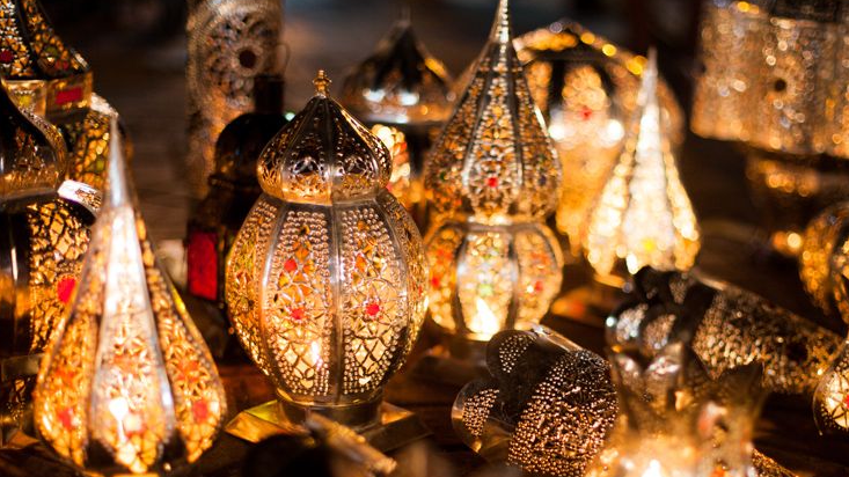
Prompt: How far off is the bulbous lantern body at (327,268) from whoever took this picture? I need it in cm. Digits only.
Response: 165.0

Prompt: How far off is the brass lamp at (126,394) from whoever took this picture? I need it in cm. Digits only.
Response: 148.8

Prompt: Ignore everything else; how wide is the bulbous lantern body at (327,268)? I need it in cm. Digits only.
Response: 17.1

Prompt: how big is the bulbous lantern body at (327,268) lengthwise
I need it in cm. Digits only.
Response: 29.9

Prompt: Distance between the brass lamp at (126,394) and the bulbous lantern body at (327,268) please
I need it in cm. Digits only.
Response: 23.9

